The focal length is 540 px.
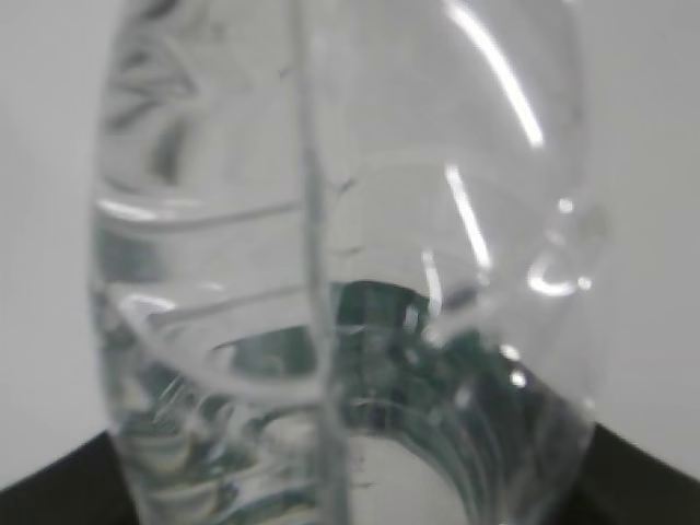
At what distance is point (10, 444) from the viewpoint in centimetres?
34.1

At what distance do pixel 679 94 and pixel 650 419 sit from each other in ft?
0.61

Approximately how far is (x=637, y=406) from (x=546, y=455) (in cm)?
25.6

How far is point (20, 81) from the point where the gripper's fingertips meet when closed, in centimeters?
36.7

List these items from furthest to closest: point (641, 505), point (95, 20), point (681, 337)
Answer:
point (95, 20), point (681, 337), point (641, 505)

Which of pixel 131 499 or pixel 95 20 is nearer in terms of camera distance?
pixel 131 499

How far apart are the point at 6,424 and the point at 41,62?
25.5 cm

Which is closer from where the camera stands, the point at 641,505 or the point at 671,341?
the point at 641,505

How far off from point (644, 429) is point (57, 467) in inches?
11.92

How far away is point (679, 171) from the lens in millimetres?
308

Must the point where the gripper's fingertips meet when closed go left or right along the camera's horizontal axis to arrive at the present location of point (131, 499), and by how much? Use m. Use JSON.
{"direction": "left", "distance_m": 0.025}

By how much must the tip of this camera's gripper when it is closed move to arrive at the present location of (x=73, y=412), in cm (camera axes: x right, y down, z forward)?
(-21.4, 10.5, 29.7)

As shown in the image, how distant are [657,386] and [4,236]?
0.40 meters

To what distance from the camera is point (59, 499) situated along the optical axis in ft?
0.21

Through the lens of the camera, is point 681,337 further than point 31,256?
No

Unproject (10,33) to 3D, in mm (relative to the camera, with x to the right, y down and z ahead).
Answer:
(-231, -142, 364)

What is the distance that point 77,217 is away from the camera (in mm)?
438

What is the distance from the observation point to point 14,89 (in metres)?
0.37

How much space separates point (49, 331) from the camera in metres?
0.39

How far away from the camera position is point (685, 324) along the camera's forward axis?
0.949 feet

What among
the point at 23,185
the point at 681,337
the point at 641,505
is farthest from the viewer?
the point at 23,185

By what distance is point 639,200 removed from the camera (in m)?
0.32

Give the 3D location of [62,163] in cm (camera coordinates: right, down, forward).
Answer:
(-22.6, -6.2, 42.2)

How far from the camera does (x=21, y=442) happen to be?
353 millimetres

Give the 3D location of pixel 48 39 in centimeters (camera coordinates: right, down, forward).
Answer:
(-23.1, -15.5, 41.1)

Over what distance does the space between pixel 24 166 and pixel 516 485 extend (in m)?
0.39

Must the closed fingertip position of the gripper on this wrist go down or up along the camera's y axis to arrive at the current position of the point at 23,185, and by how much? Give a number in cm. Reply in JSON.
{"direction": "up", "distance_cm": 6.5}
